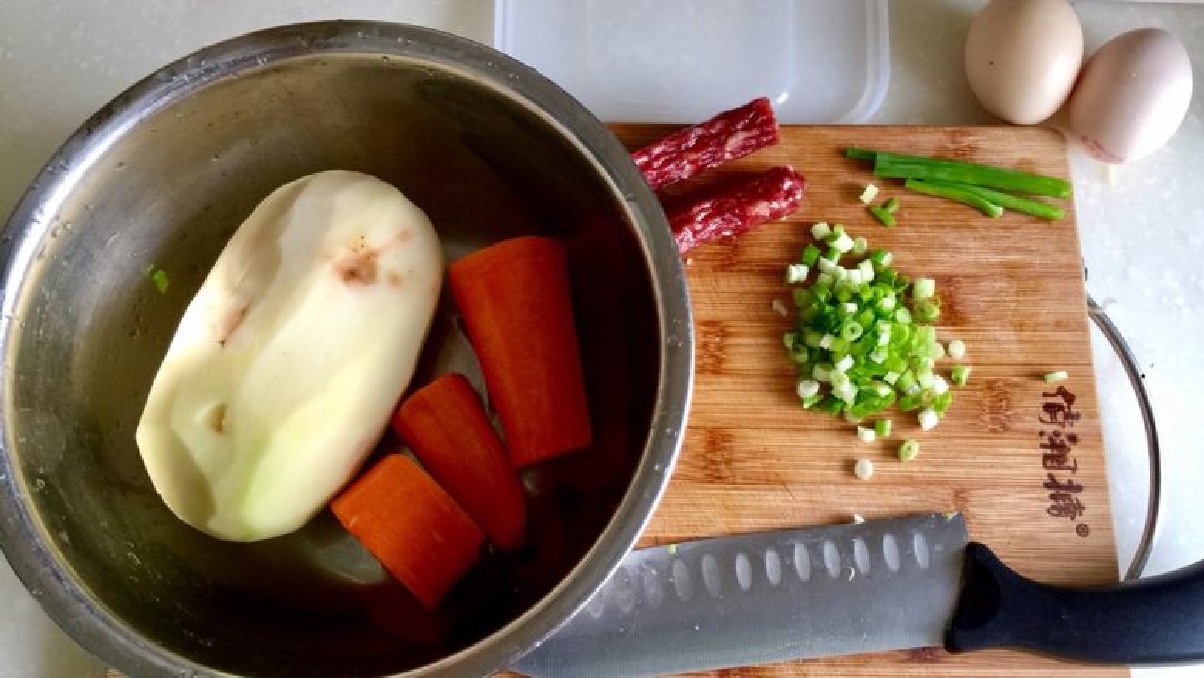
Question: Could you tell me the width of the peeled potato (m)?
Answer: 0.079

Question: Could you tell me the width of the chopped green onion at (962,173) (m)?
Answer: 0.009

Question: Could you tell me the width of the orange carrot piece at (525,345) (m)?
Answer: 0.036

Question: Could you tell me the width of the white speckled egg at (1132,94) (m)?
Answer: 0.044

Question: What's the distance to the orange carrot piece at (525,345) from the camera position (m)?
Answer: 0.547

